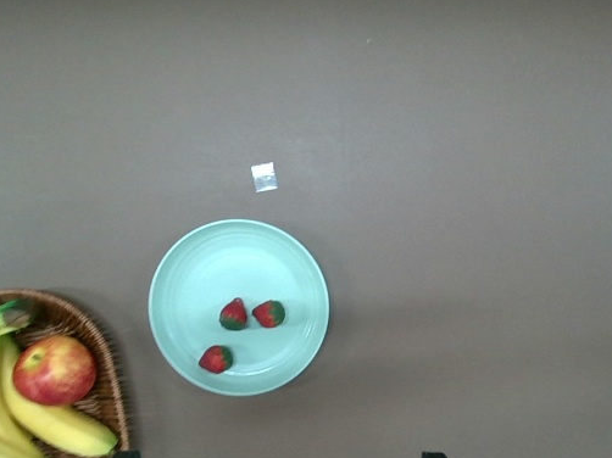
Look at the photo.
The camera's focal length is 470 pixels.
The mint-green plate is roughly 19.7 centimetres across.
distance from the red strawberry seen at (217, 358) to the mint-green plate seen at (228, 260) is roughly 11.0 centimetres
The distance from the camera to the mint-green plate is 53.3 centimetres.
